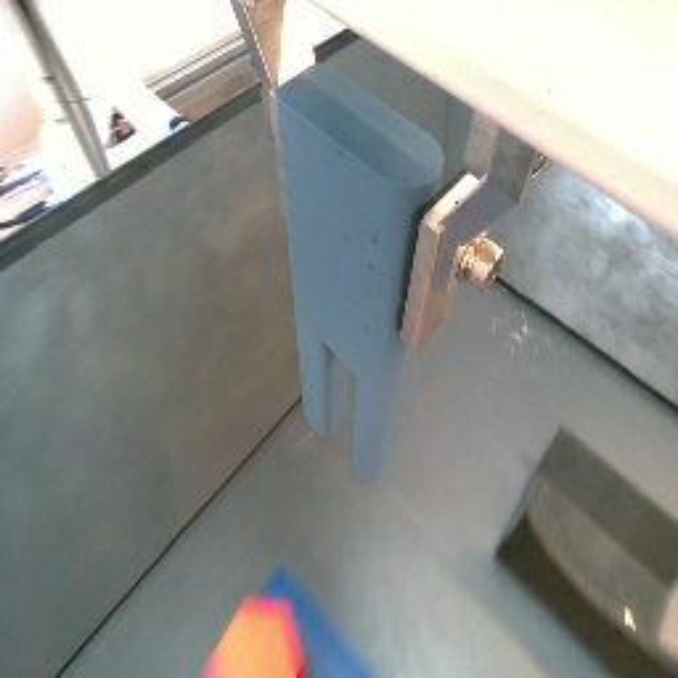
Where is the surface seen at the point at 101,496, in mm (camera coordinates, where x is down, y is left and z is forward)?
(92, 182, 327)

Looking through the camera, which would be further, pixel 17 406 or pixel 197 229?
pixel 197 229

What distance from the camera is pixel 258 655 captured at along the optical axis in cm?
19.2

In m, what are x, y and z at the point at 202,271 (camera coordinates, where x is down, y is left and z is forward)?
(-0.047, 0.115, 0.371)

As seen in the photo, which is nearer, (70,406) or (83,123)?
(70,406)

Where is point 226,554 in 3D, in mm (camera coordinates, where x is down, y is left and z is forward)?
(139, 91, 360)

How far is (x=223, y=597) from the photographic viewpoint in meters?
0.344

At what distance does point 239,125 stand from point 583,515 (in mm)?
415

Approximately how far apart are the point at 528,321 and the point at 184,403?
1.266 ft

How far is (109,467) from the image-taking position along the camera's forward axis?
1.085 feet

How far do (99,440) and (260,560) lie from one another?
0.498 feet

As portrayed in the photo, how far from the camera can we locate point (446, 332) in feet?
1.567

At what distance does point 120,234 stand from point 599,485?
441 millimetres

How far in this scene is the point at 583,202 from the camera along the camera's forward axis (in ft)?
1.521

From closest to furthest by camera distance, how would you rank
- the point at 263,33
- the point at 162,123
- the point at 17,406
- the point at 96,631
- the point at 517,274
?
the point at 263,33, the point at 17,406, the point at 96,631, the point at 517,274, the point at 162,123

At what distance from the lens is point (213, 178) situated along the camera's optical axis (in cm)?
37.7

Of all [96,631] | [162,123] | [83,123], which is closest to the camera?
[96,631]

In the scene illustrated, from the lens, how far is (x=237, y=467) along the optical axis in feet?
1.280

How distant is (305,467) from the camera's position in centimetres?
39.9

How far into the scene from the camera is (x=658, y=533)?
0.343m

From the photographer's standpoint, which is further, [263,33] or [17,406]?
[17,406]

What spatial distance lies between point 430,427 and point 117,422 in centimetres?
28.7

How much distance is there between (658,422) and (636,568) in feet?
0.441
